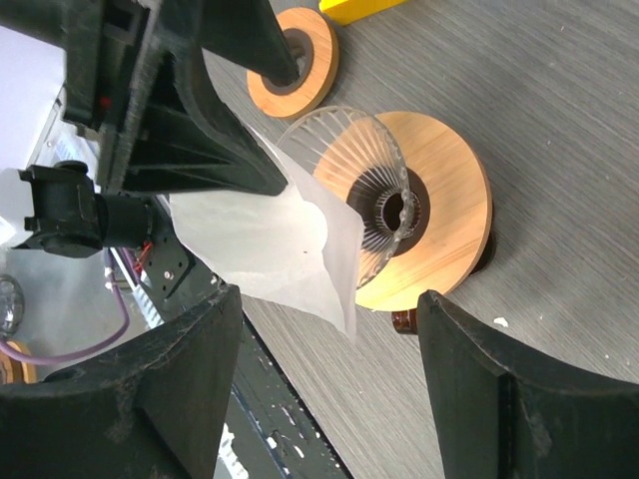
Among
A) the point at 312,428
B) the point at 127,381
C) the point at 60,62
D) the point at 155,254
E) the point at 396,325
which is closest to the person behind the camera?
the point at 127,381

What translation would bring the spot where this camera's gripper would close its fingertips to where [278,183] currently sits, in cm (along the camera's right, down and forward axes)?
(-2.3, -4.7, 6.4)

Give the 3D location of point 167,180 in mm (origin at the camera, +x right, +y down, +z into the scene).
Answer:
(-69, -27, 200)

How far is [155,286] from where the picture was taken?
53.1cm

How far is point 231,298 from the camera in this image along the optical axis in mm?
136

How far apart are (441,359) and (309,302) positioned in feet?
0.246

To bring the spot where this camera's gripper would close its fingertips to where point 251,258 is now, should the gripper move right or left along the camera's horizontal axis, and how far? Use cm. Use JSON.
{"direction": "left", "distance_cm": 3.4}

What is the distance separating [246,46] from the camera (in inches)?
9.26

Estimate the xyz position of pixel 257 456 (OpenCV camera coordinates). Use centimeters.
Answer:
(-6.3, 22.0, 43.4)

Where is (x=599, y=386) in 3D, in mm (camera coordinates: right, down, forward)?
(42, 22, 63)

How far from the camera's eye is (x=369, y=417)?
366 millimetres

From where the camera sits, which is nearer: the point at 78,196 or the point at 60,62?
the point at 78,196

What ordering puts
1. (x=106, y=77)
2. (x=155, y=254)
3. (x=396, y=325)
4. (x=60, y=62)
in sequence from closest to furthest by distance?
(x=106, y=77) → (x=396, y=325) → (x=155, y=254) → (x=60, y=62)

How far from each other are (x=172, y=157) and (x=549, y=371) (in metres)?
0.164

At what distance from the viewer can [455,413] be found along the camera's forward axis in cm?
10.0

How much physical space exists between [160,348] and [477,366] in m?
0.065

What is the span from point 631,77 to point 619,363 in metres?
0.184

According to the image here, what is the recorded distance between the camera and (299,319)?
0.414 meters

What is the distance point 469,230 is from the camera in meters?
0.230

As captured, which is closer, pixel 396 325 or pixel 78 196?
pixel 396 325

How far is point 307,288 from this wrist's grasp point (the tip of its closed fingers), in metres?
0.031

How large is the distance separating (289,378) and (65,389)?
375 mm

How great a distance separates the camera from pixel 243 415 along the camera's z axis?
1.468 feet

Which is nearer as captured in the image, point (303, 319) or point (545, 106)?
point (545, 106)

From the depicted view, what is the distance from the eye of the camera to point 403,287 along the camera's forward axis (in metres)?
0.251

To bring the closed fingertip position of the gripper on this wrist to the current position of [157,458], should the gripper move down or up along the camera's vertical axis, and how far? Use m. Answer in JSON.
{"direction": "down", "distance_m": 0.021}

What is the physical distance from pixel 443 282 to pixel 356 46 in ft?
0.817
